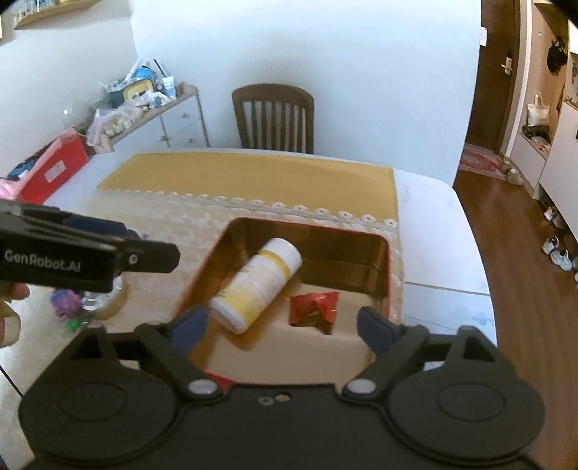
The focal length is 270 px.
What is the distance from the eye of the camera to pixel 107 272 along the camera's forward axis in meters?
0.09

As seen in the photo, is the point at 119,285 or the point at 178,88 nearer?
the point at 119,285

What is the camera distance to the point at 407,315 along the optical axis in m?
0.27

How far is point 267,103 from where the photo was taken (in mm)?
1085

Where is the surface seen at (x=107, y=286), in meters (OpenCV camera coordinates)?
(-0.071, 0.016, 0.092)

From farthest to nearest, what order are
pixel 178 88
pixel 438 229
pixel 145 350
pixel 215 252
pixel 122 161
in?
pixel 178 88 → pixel 122 161 → pixel 438 229 → pixel 215 252 → pixel 145 350

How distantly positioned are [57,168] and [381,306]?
0.92 m

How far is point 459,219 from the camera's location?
374mm

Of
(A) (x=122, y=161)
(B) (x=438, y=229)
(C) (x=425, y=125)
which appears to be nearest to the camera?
(B) (x=438, y=229)

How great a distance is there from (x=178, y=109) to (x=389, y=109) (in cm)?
92.6

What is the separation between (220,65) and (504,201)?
2.19 meters

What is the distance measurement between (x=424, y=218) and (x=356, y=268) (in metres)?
0.17

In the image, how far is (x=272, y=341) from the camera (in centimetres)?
26.3

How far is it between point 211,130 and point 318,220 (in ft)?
3.73

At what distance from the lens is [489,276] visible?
1135 mm

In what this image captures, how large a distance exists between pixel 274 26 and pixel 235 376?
1191 mm

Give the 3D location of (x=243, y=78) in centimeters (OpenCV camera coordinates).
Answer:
(-17.8, -76.1, 104.0)

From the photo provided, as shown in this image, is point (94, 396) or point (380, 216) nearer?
point (94, 396)

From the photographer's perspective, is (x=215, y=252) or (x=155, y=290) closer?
(x=215, y=252)

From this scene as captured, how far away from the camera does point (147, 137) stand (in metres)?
0.90

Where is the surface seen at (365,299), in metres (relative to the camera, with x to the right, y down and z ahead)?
(0.093, 0.059, 0.289)

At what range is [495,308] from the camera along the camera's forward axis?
100.4cm

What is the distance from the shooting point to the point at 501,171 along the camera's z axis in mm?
1826
